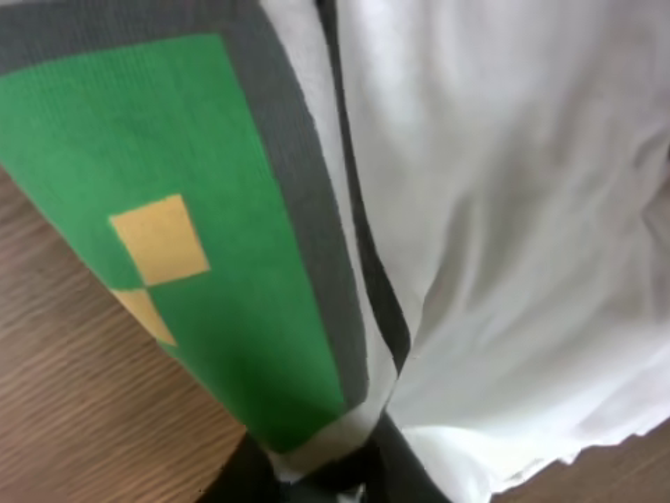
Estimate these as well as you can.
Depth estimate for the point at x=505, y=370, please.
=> around 0.162 m
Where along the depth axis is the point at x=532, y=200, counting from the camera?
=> around 0.142 m
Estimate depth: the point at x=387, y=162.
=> around 0.126 m
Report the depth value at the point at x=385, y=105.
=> around 0.120 m
